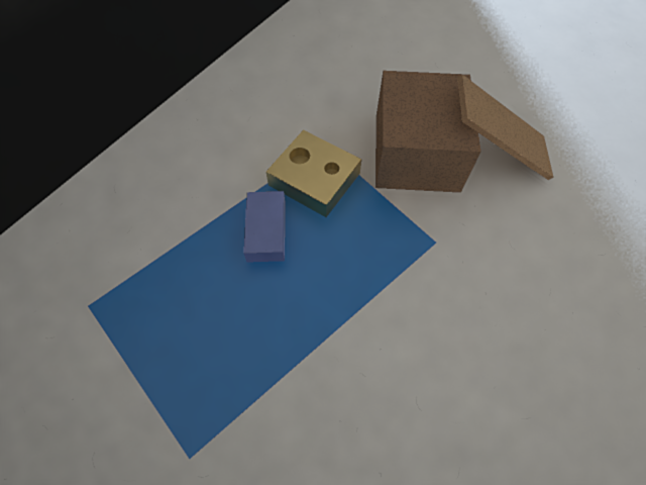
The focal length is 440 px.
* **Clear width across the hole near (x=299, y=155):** 27 mm
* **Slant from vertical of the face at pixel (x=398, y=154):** 0°
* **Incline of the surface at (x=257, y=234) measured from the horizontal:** 0°
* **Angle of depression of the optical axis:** 62°
